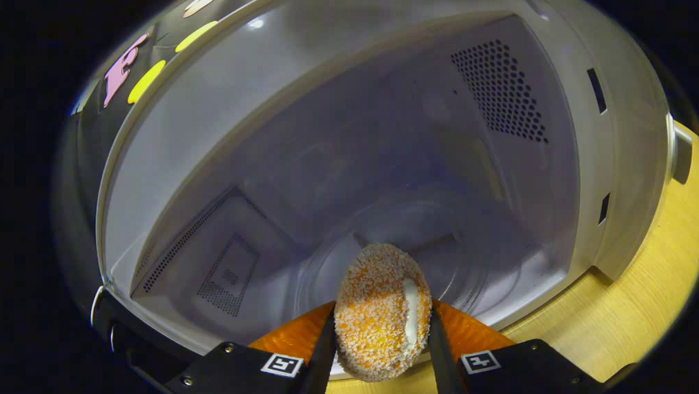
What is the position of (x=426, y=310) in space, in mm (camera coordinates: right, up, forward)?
(41, -73, 103)

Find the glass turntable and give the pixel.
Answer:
(476, 259)

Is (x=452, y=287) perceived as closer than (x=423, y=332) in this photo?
No

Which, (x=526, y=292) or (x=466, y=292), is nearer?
(x=526, y=292)

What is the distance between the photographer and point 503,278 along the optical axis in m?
0.117

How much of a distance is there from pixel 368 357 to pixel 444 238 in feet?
0.449

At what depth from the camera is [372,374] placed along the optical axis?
0.084 meters

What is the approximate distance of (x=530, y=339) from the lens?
0.086 meters

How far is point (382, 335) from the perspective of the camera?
93 mm

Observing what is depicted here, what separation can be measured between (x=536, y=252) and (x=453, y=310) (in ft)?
0.263

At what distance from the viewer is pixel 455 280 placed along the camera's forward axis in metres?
0.147

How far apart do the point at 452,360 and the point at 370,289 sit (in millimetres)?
63

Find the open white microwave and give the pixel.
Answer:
(557, 162)

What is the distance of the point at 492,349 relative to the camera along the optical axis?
5.8cm

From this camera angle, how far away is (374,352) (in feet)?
0.290

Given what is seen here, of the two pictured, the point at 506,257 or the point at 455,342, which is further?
the point at 506,257

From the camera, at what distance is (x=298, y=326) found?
100 millimetres

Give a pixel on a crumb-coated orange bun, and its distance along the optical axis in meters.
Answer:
[383, 312], 0.102 meters

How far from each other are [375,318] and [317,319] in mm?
35

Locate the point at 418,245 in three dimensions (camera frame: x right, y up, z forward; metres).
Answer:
(0.065, -0.053, 0.198)
